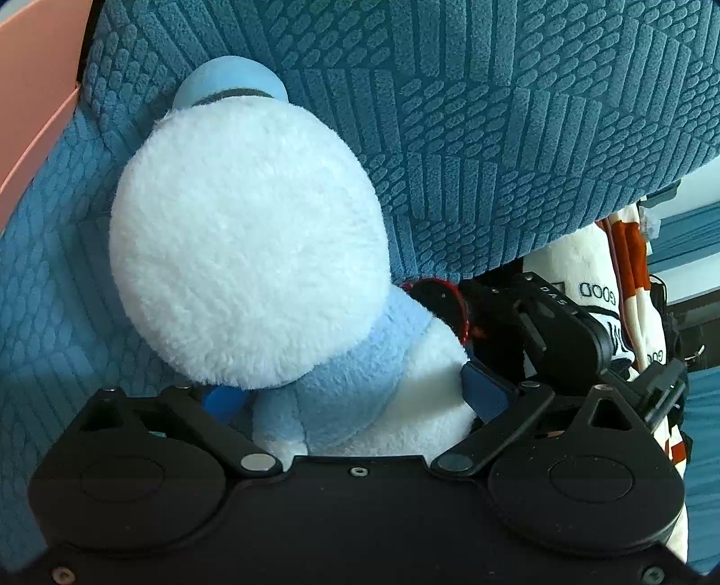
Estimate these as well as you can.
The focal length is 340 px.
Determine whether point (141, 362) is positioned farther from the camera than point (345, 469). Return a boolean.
True

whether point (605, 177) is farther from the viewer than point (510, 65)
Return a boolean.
True

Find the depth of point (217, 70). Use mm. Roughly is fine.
139 mm

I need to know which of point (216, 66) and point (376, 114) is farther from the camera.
Point (376, 114)

